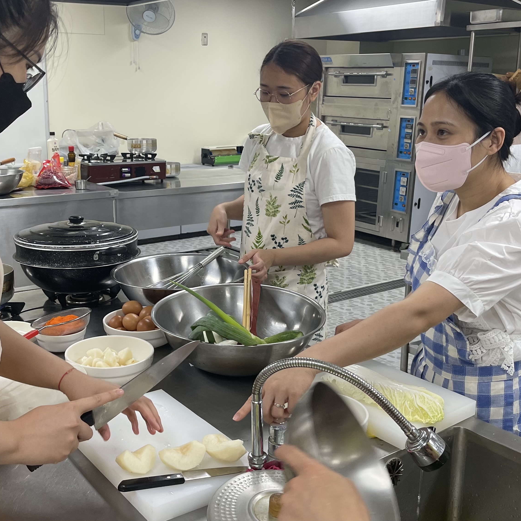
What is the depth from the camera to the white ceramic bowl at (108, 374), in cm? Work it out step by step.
Opposite edges: (76, 342), (146, 368)
Real size across the view ≈ 19.1 cm
Size in pixels = √((146 - 76)² + (368 - 342)²) = 75 px
Focal length ≈ 610 px
Depth = focal length × real size / size in pixels = 610 × 19.1 / 75 = 155.3 cm
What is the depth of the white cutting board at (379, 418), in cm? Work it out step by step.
Opposite edges: (317, 375), (447, 428)
Real size across the view ≈ 30.9 cm
Size in pixels = √((447 - 317)² + (428 - 375)²) = 140 px
Depth = focal length × real size / size in pixels = 610 × 30.9 / 140 = 134.6 cm
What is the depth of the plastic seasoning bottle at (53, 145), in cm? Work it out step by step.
Opposite edges: (50, 131), (51, 158)
Real size across the view ≈ 24.7 cm
Size in pixels = √((51 - 50)² + (158 - 131)²) = 27 px
Depth = focal length × real size / size in pixels = 610 × 24.7 / 27 = 558.0 cm
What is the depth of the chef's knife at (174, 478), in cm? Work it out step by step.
Opposite edges: (117, 487), (246, 468)
Real size across the view ≈ 22.7 cm
Size in pixels = √((246 - 117)² + (487 - 468)²) = 130 px
Depth = focal length × real size / size in pixels = 610 × 22.7 / 130 = 106.5 cm
